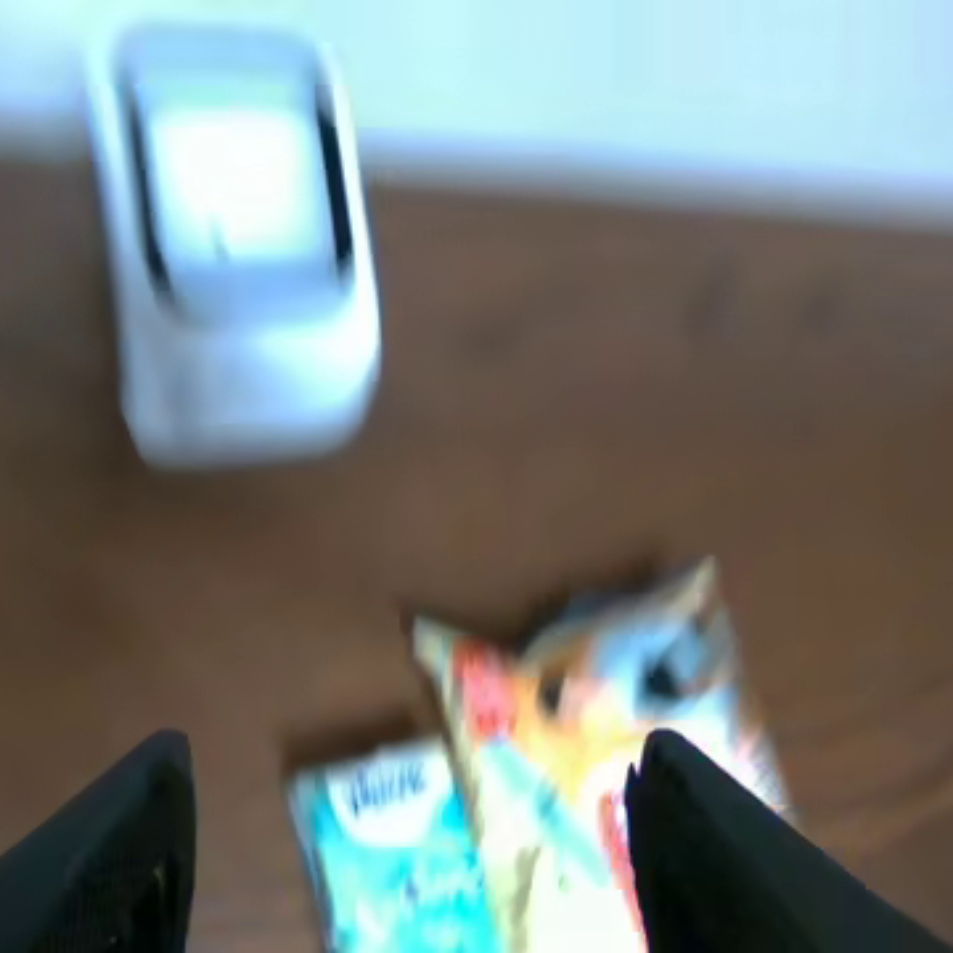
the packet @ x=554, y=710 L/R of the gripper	Right.
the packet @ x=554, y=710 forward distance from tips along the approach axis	14.6 centimeters.
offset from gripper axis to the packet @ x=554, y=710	Right 4.8 centimeters / down 11.8 centimeters.
